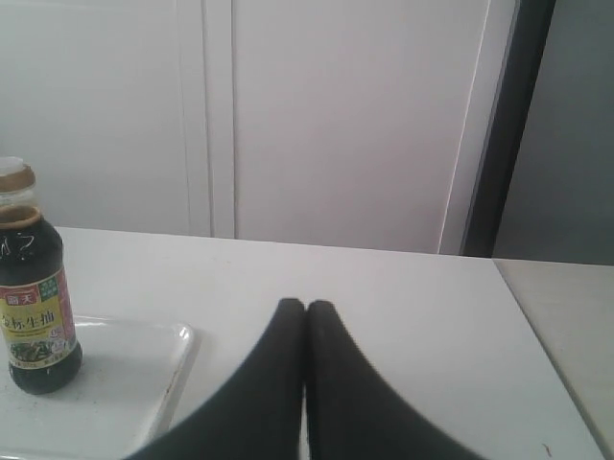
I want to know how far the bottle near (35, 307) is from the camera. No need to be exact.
44 cm
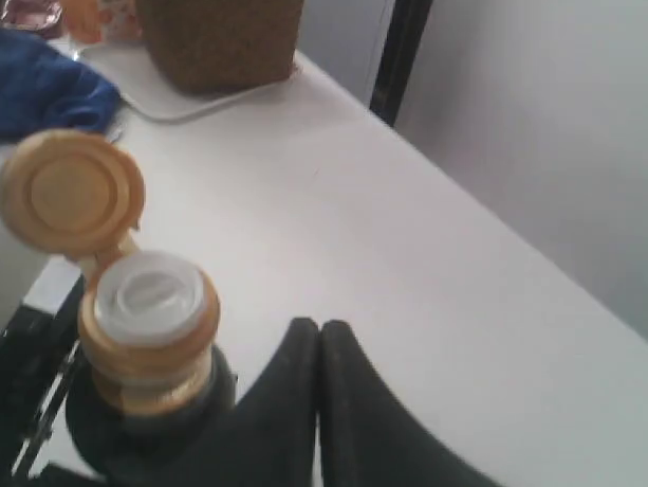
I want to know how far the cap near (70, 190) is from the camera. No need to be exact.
15 cm
